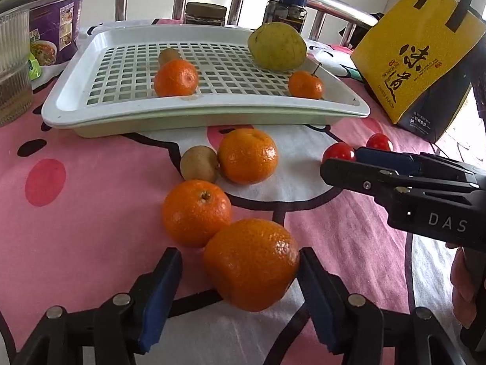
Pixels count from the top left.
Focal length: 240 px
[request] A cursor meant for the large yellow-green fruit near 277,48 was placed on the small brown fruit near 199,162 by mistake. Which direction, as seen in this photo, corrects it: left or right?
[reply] right
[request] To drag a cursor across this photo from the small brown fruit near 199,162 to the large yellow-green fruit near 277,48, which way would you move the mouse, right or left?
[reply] right
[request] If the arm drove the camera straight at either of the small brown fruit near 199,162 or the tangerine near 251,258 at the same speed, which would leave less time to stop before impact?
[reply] the tangerine
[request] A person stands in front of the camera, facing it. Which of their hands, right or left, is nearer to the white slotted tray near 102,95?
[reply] right
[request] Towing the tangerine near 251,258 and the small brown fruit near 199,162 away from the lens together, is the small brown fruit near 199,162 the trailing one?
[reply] no
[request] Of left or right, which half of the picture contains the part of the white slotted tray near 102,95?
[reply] left
